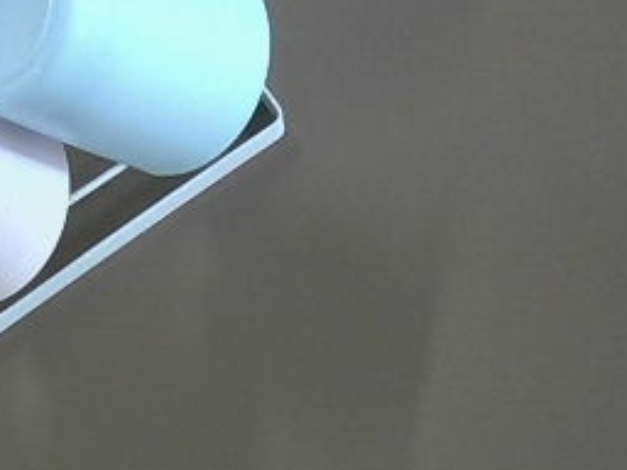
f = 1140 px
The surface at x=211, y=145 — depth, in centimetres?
36.7
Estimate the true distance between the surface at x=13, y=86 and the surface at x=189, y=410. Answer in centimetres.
16.6
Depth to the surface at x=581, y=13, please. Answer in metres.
0.476
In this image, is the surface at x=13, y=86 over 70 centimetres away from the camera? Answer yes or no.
no
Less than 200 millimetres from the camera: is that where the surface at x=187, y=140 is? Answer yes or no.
no
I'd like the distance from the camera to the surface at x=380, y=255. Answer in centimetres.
44.9
